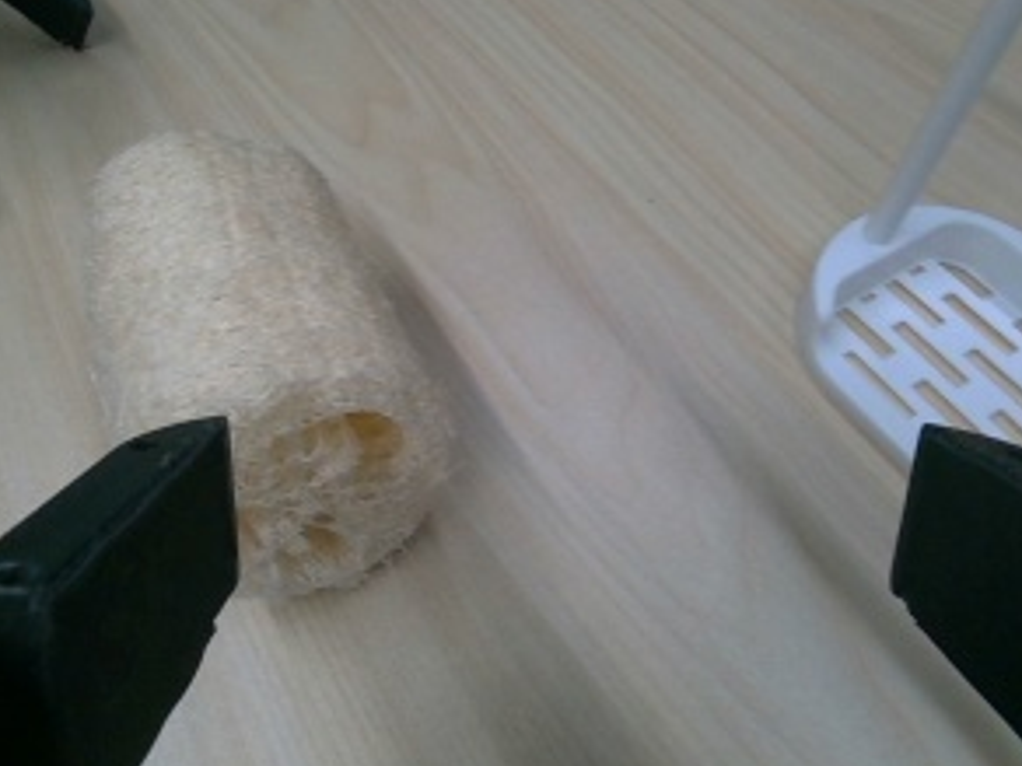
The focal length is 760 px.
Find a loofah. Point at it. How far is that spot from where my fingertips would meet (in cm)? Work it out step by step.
Where the fingertips would meet: pixel (549, 439), depth ≈ 11.2 cm
Loofah: pixel (239, 316), depth ≈ 13.6 cm
Ahead = object depth - fingertip depth = 13.6 - 11.2 = 2.4 cm
Right of the fingertips ≈ -5.3 cm
Down from the fingertips ≈ -2.0 cm
Total distance = sqrt(ahead^2 + right^2 + down^2) = sqrt(2.4^2 + (-5.3)^2 + (-2.0)^2) = 6.2 cm
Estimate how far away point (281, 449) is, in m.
0.136
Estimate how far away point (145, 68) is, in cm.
27.2
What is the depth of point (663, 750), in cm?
15.0
